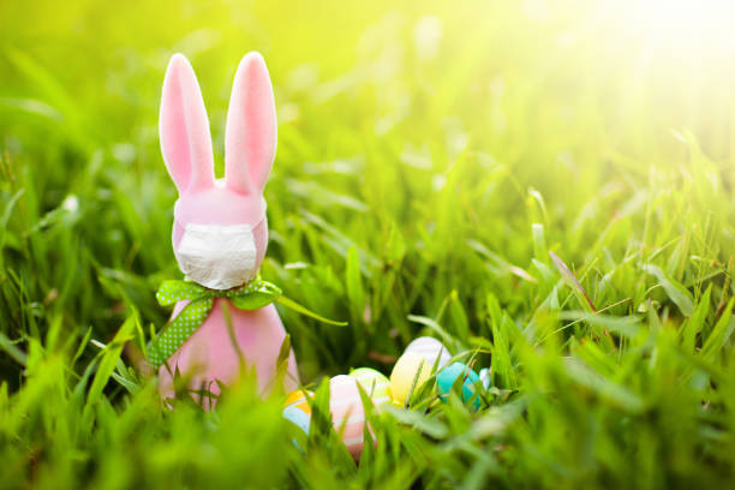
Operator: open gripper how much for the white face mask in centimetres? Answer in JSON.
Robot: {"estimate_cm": 4.5}
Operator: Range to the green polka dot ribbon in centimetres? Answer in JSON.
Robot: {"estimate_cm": 57.9}
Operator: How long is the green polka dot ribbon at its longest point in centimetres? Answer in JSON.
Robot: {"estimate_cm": 11.1}
